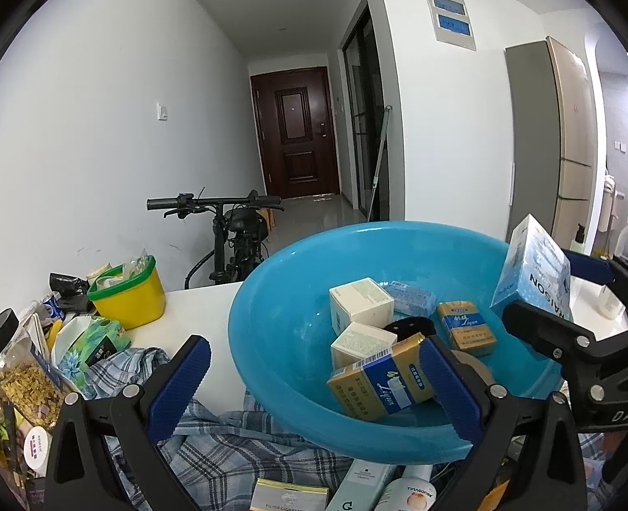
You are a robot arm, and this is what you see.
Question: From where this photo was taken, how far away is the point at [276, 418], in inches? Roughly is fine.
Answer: 5 inches

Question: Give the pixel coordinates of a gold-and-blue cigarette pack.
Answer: [381, 380]

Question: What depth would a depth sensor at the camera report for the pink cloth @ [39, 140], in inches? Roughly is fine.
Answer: Pink cloth not found

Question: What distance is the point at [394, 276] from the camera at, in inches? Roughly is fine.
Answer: 14 inches

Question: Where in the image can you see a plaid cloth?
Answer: [193, 446]

